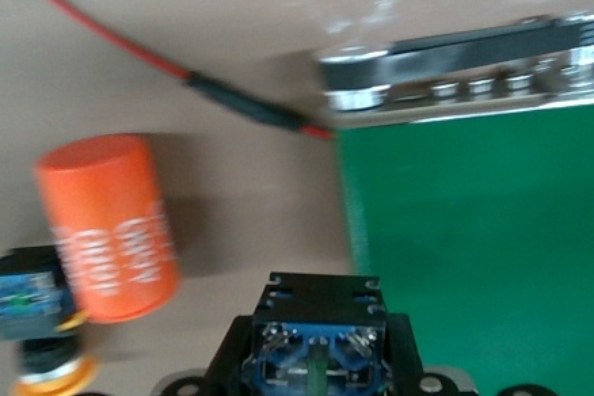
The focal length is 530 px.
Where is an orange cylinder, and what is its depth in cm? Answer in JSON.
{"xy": [96, 181], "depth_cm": 23.0}
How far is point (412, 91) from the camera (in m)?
0.20
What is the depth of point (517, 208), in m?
0.21
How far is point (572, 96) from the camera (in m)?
0.20
